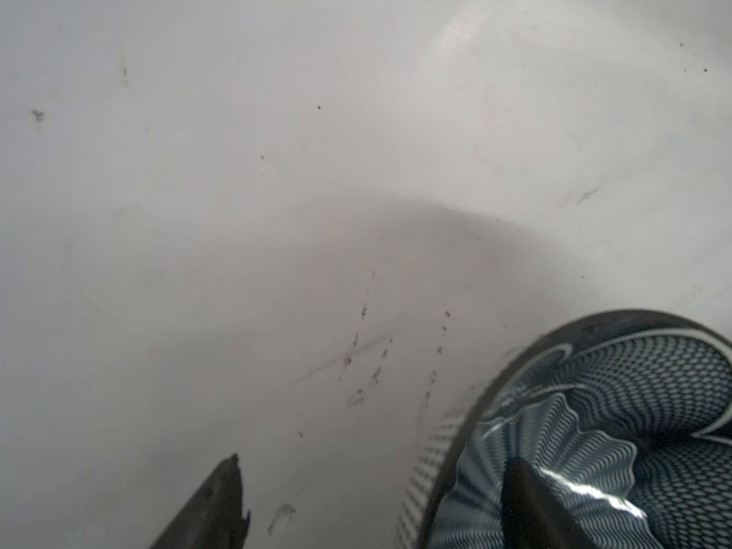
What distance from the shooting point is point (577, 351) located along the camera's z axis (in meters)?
0.104

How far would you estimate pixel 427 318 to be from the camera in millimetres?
142

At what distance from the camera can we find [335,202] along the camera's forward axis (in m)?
0.138

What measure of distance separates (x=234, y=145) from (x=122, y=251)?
0.042 meters

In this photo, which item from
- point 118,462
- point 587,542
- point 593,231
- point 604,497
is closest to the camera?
point 587,542

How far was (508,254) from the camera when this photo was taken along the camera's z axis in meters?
0.155

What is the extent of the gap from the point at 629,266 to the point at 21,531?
0.673 feet

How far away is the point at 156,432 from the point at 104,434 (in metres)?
0.012

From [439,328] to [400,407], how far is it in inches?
1.04

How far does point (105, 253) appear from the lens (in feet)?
0.385

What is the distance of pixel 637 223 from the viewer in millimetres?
177

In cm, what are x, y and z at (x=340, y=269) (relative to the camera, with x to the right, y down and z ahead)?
(-0.8, -0.2, 13.6)

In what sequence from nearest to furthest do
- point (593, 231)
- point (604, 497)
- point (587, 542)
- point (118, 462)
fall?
point (587, 542), point (118, 462), point (604, 497), point (593, 231)

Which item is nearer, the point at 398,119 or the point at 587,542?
the point at 587,542

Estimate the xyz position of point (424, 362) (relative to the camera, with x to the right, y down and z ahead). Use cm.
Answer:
(1.9, 2.6, 14.0)

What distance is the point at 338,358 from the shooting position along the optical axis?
0.432 feet

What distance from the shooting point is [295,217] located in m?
0.134

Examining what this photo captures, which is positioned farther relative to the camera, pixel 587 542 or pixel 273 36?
pixel 273 36

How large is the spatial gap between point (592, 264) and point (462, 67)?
3.43 inches

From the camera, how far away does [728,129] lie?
205 millimetres

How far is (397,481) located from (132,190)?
0.358 ft

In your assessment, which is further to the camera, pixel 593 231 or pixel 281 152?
pixel 593 231

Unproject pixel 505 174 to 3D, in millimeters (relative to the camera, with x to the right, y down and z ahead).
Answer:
(52, -35, 160)
